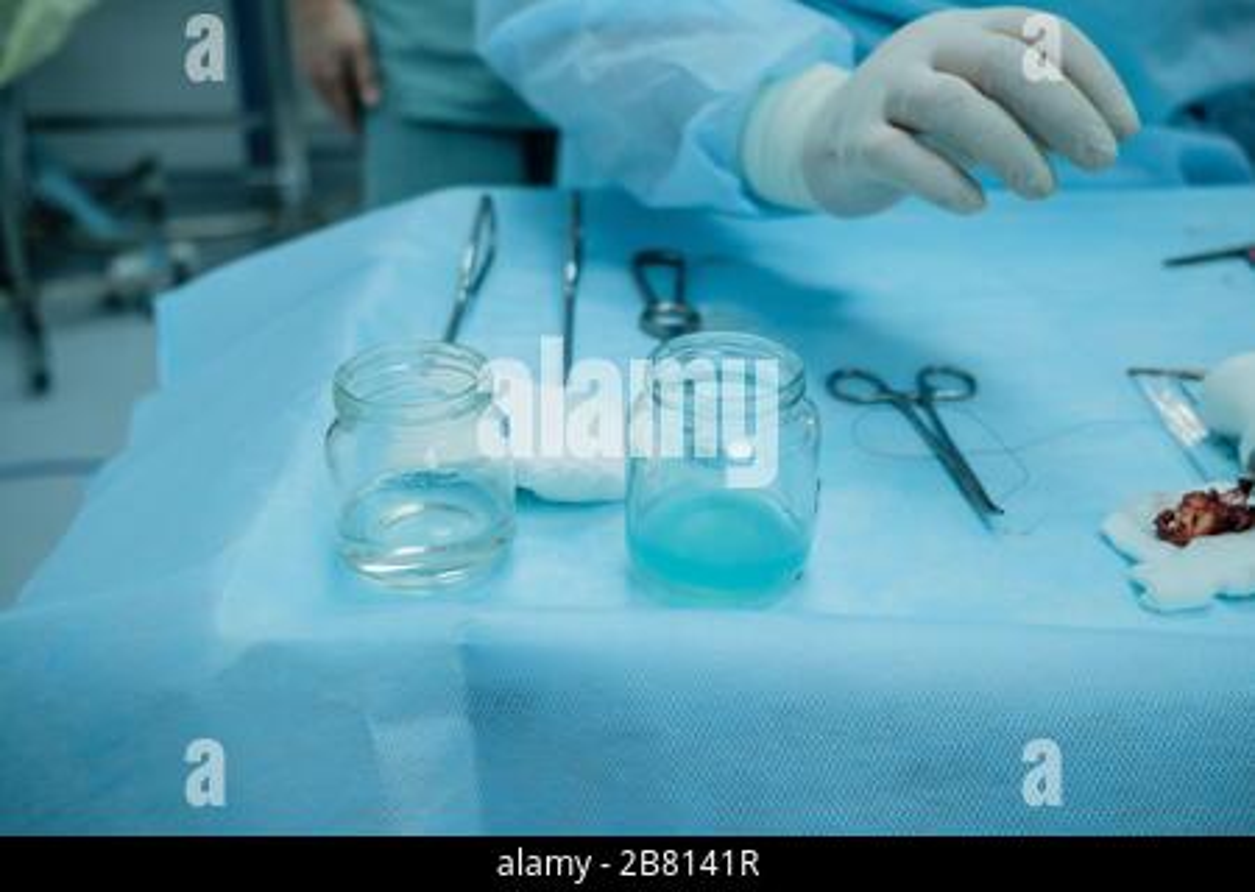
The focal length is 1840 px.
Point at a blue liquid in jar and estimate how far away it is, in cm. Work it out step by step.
Position in the image: (718, 544)
Endpoints: (628, 539), (807, 550)
Size in the image = √((807 − 628)² + (550 − 539)²) = 179 px
Real size ≈ 6.1 cm
Depth = focal length × real size / size in the image = 1840 × 6.1 / 179 = 62.7 cm
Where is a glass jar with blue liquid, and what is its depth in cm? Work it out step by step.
Position in the image: (723, 469)
Endpoints: (718, 600), (729, 333)
Size in the image = √((729 − 718)² + (600 − 333)²) = 267 px
Real size ≈ 9.4 cm
Depth = focal length × real size / size in the image = 1840 × 9.4 / 267 = 64.8 cm
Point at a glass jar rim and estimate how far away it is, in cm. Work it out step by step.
Position in the image: (729, 352)
Endpoints: (651, 355), (804, 369)
Size in the image = √((804 − 651)² + (369 − 355)²) = 154 px
Real size ≈ 5.7 cm
Depth = focal length × real size / size in the image = 1840 × 5.7 / 154 = 68.1 cm
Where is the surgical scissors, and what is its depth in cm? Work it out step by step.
Position in the image: (924, 416)
Endpoints: (838, 369), (1002, 511)
Size in the image = √((1002 − 838)² + (511 − 369)²) = 217 px
Real size ≈ 8.9 cm
Depth = focal length × real size / size in the image = 1840 × 8.9 / 217 = 75.5 cm
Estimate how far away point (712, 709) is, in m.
0.595
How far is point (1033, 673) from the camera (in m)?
0.592
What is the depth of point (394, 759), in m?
0.600
